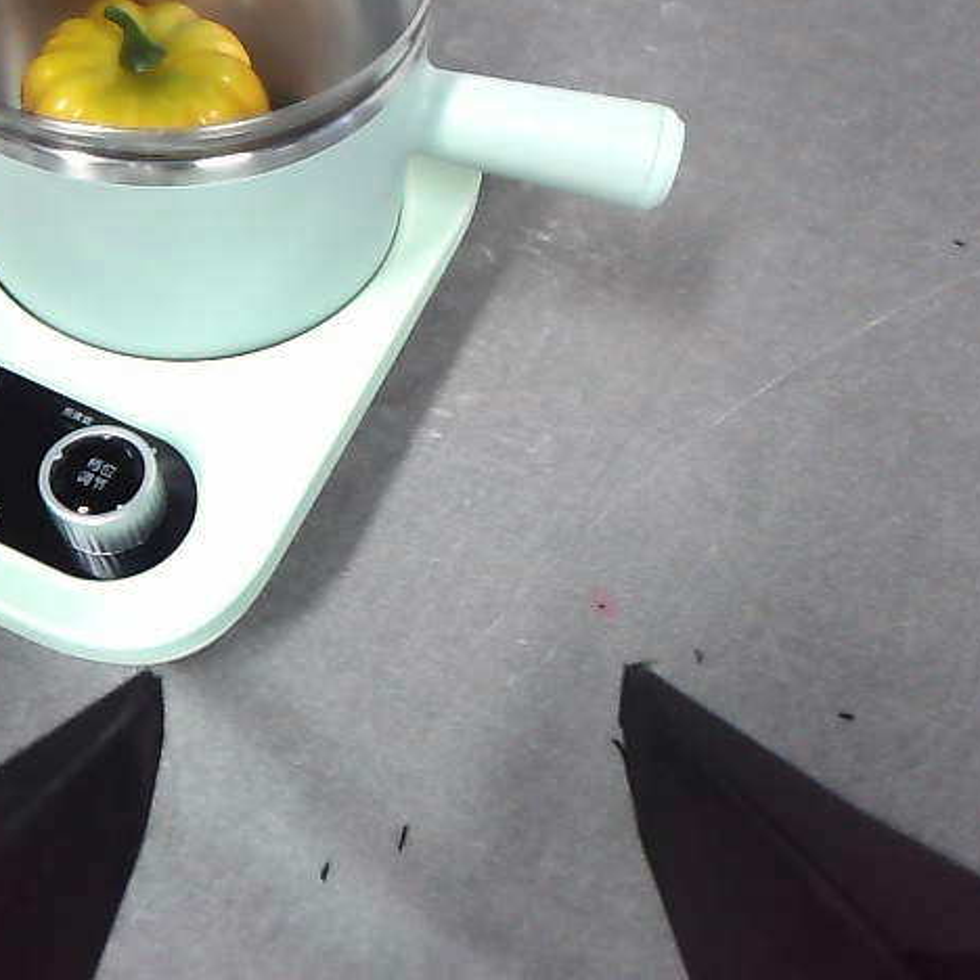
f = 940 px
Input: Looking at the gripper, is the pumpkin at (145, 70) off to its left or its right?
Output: left
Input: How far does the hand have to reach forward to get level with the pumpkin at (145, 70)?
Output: roughly 22.3 centimetres
